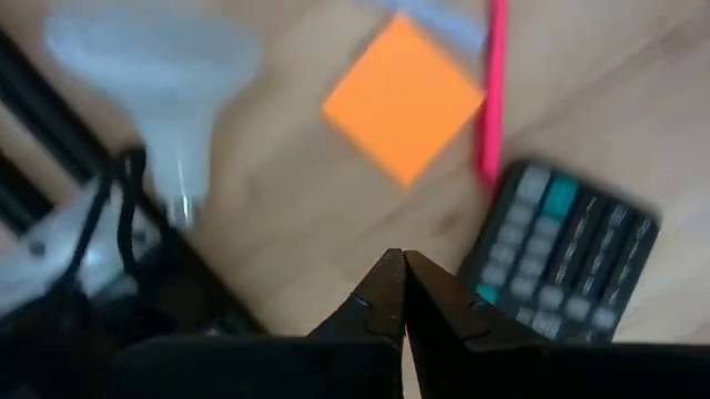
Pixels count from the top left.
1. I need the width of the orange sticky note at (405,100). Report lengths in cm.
8 cm.
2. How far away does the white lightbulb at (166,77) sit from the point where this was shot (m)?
0.21 m.
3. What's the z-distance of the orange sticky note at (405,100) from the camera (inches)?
9 in.
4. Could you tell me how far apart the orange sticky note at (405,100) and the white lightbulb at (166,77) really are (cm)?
14 cm.
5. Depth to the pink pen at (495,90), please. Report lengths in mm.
222 mm.
